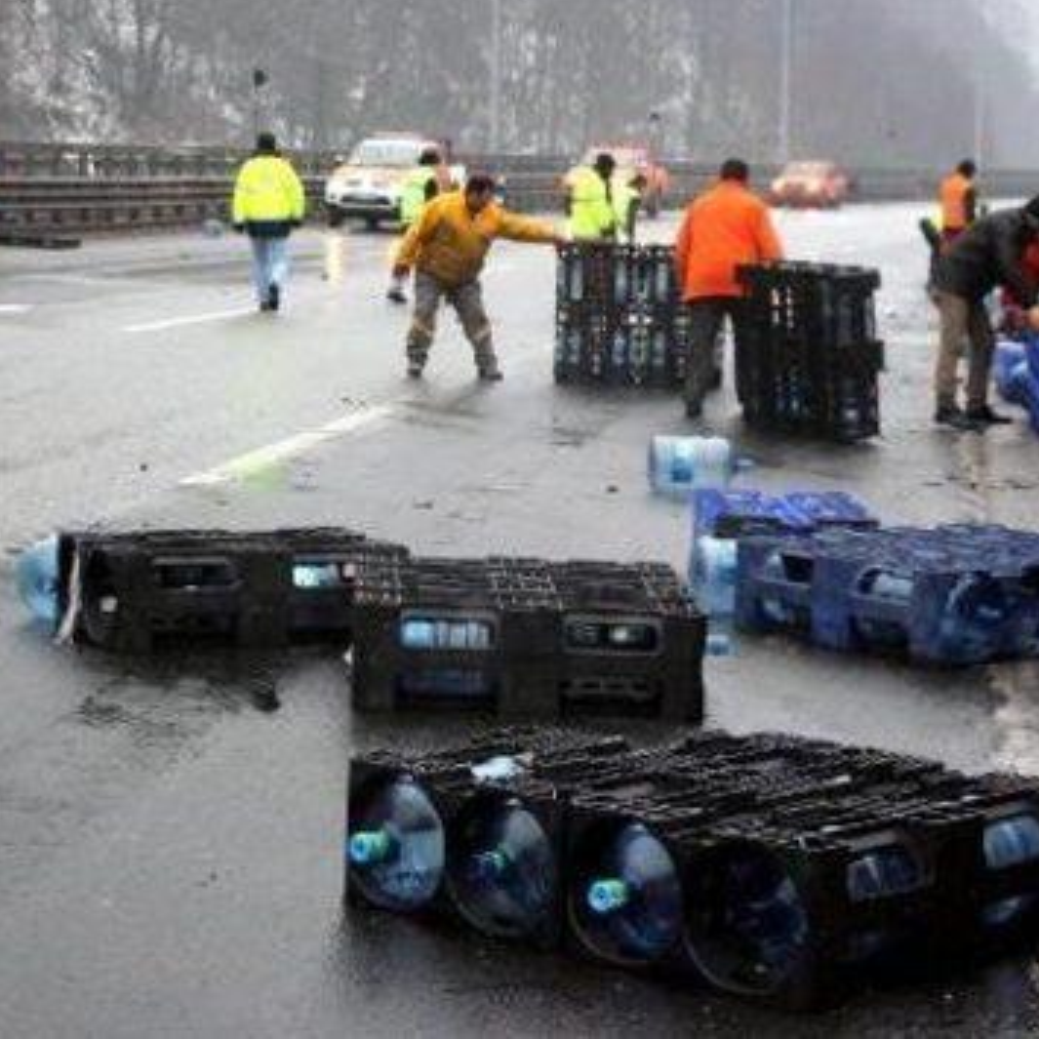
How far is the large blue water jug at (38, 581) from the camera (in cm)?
907.0
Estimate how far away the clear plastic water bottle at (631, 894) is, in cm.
524.6
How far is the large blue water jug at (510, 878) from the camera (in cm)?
544.5
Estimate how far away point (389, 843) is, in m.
5.633
